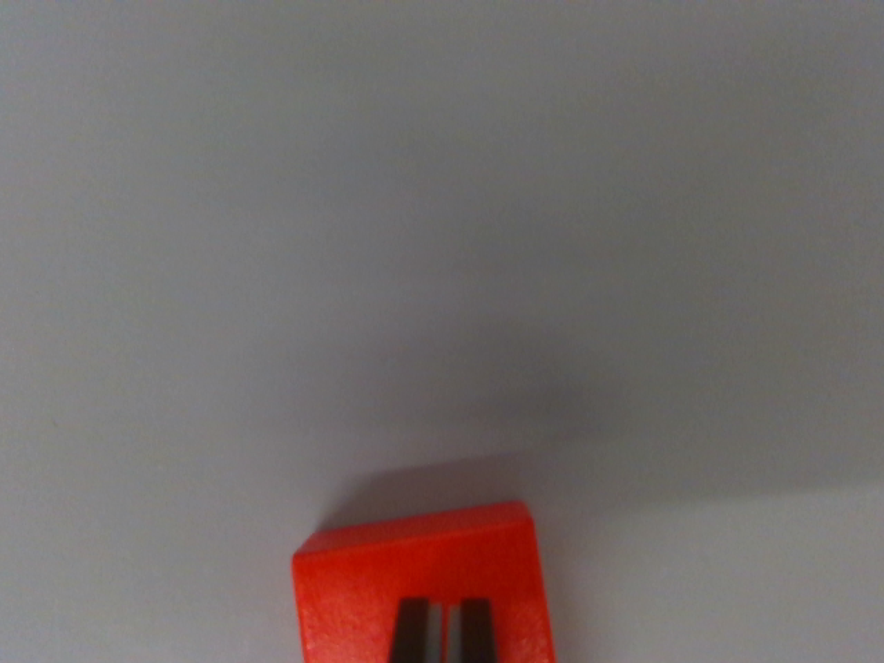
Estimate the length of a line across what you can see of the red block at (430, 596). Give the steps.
Physical size ~ 4.4 cm
Opposite edges: (299, 614), (541, 581)
Size in pixels = sqrt((541 - 299)**2 + (614 - 581)**2) = 244 px
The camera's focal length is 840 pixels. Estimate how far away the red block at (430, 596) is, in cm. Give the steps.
Distance from the camera = focal length * physical size / size in pixels = 840 * 4.4 / 244 = 15.1 cm
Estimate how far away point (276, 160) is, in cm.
17.3
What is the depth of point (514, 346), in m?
0.174
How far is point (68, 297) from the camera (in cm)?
17.2
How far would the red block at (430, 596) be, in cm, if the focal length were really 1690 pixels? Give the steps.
Distance from the camera = focal length * physical size / size in pixels = 1690 * 4.4 / 244 = 30.5 cm
